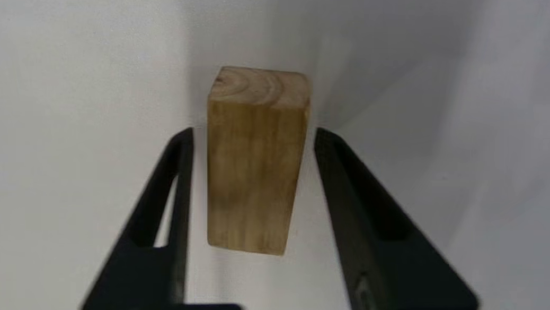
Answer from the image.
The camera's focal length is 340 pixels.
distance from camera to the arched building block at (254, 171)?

about 0.114 m

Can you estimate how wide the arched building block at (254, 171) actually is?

about 0.031 m

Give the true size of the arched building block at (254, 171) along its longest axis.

about 0.069 m

